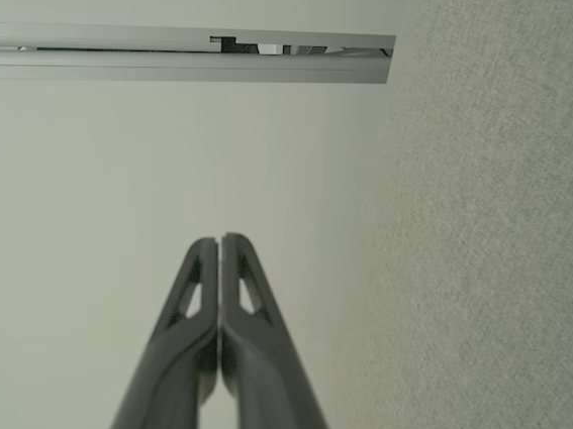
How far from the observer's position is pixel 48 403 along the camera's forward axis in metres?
0.926

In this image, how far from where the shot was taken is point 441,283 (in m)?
0.304

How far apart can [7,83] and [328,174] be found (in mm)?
484

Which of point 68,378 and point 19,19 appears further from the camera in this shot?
point 68,378

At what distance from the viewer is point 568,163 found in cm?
20.4

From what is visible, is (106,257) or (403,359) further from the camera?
(106,257)

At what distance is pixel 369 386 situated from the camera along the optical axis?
41.9cm

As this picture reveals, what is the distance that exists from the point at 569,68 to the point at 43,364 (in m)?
0.940

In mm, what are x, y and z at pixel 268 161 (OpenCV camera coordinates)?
(-30, -82, 753)

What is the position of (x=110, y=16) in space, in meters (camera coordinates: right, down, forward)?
(-0.235, -0.265, 0.632)

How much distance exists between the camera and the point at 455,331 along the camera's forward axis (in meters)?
0.285

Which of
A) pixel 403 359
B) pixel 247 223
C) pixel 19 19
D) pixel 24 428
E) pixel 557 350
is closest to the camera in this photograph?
pixel 557 350

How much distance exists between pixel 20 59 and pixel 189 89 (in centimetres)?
23.5

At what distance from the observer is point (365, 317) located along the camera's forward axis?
1.439ft

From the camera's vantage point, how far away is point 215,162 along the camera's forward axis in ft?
2.439

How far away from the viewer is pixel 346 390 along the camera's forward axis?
478mm

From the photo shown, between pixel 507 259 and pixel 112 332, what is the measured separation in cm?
77.4

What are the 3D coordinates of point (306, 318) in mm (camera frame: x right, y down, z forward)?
(31, 181, 893)

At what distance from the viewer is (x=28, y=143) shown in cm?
69.1

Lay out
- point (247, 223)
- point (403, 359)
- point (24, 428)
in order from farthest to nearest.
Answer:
point (24, 428), point (247, 223), point (403, 359)

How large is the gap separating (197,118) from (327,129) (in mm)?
191

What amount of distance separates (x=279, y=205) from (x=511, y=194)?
0.561 meters

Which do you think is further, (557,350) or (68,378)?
(68,378)
